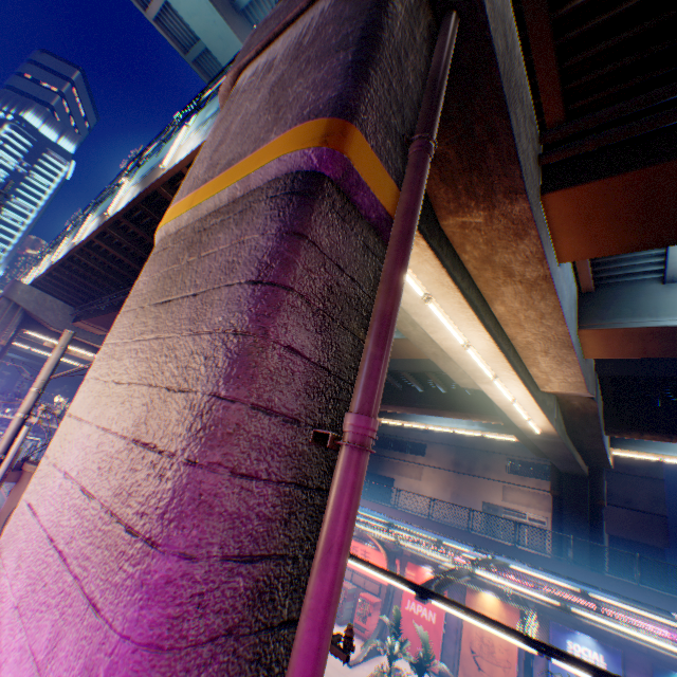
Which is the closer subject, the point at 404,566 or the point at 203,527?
the point at 203,527

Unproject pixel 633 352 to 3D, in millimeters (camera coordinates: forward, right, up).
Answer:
(10078, 8771, -425)

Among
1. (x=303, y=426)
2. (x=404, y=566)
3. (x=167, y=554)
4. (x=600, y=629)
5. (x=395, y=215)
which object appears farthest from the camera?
(x=404, y=566)

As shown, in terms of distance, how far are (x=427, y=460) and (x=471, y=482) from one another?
5.83 m

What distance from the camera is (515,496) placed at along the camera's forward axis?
120 ft

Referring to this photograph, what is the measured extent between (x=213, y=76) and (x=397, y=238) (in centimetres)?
2823

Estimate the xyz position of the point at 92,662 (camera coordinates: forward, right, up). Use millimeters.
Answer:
(1611, -1171, -1543)

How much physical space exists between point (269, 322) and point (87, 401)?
7.78 feet

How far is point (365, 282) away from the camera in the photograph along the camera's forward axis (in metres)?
2.93

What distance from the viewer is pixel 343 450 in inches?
87.5

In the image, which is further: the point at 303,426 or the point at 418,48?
the point at 418,48

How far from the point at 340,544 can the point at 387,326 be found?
1446mm

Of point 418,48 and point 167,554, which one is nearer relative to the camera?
point 167,554

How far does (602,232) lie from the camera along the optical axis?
6391 millimetres

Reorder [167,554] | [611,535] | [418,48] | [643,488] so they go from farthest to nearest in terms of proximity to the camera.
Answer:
[611,535], [643,488], [418,48], [167,554]

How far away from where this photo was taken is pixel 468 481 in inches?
1563

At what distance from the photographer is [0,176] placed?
78.8m

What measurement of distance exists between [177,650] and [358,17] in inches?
194

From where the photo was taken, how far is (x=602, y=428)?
674 inches

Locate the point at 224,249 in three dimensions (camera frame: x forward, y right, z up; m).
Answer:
(2.79, -0.94, 0.74)

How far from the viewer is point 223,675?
70.4 inches

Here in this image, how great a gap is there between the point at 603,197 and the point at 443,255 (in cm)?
274

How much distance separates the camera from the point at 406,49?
136 inches
